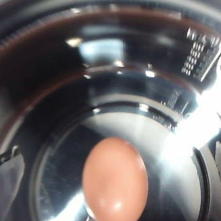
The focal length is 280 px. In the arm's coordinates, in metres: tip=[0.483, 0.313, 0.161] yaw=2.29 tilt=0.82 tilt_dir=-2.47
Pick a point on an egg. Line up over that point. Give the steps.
Egg: at (115, 183)
Spot straight below the gripper: (118, 172)
Gap right in the image ≈ -0.002 m
Gap up in the image ≈ -0.006 m
Image right, in the arm's axes = (cos(yaw), sin(yaw)) = (cos(2.29), sin(2.29)) = (-0.659, 0.752)
Image up, in the arm's axes = (-sin(yaw), cos(yaw)) = (-0.752, -0.659)
Move = gap right × image right + gap up × image up = -0.002 × (-0.659, 0.752) + (-0.006) × (-0.752, -0.659) = (0.006, 0.002) m
Goal = tip + move = (0.483, 0.313) + (0.006, 0.002) = (0.489, 0.315) m
Length of the move = √(0.006² + 0.002²) = 0.006 m
Lined up to begin with (within 0.02 m)? 0.006 < 0.02, so yes
